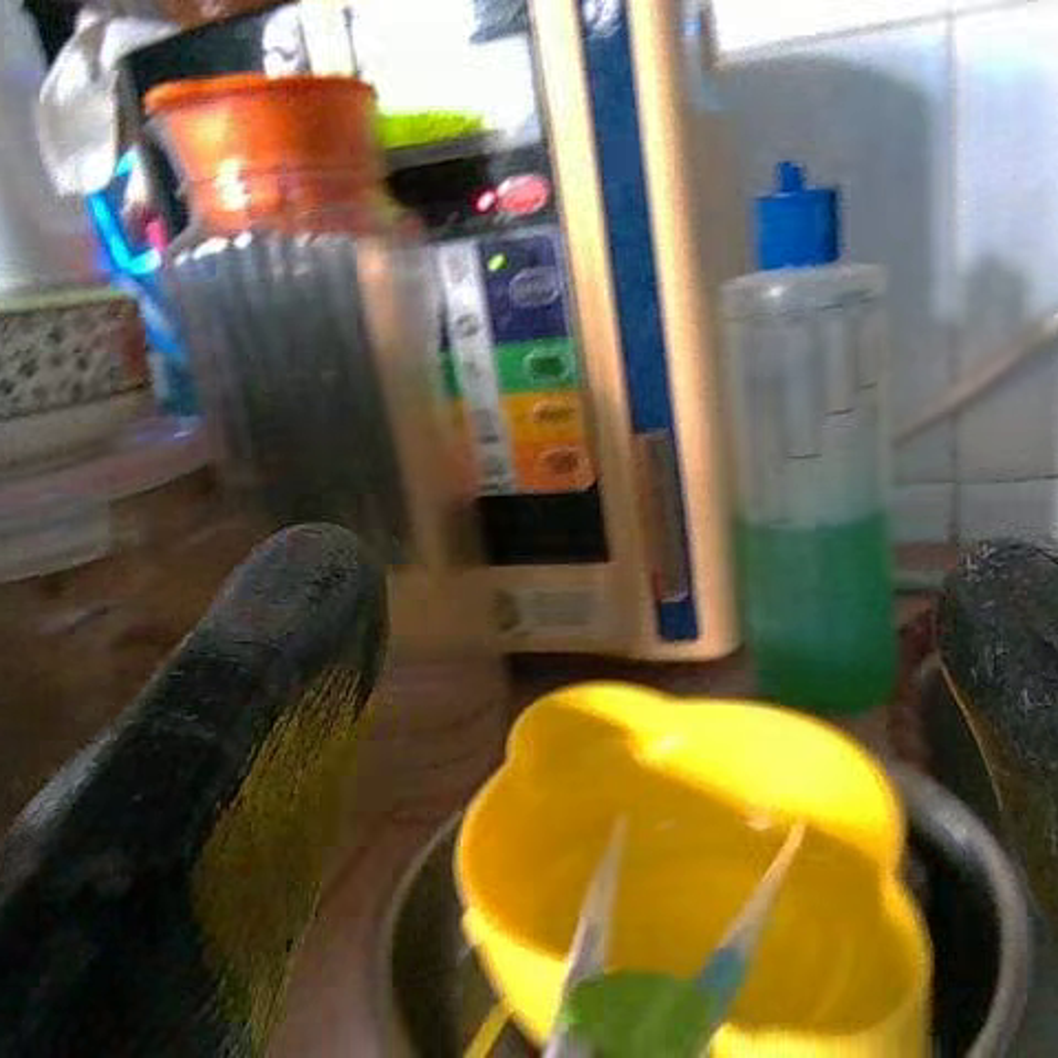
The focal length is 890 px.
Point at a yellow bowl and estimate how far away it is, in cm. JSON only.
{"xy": [708, 781], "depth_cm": 26.1}
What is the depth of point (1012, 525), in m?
0.494
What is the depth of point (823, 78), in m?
0.448
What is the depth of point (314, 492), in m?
0.320
